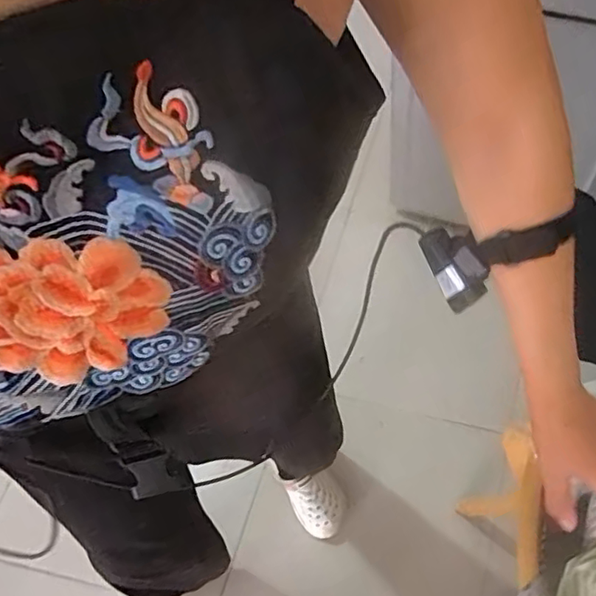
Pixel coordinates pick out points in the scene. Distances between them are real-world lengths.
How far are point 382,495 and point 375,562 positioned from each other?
162 mm

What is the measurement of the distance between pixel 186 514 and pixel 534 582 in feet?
1.891

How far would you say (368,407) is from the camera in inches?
54.75

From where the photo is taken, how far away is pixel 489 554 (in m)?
1.165

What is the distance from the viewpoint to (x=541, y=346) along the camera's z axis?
0.434m

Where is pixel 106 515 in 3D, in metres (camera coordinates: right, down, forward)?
(-0.254, 0.301, 0.765)

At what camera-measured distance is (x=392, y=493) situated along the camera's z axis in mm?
1285

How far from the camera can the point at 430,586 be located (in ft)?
3.834

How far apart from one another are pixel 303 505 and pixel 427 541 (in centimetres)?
32.2

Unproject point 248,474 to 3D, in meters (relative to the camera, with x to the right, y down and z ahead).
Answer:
(-0.118, 0.462, 1.403)

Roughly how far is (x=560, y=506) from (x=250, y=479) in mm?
1062

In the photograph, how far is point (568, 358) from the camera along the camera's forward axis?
17.17 inches

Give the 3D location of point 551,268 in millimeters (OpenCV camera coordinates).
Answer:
(204, -24, 417)

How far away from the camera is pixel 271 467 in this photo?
133.1 centimetres

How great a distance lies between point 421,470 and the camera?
1.302 m

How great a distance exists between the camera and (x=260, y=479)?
4.584ft
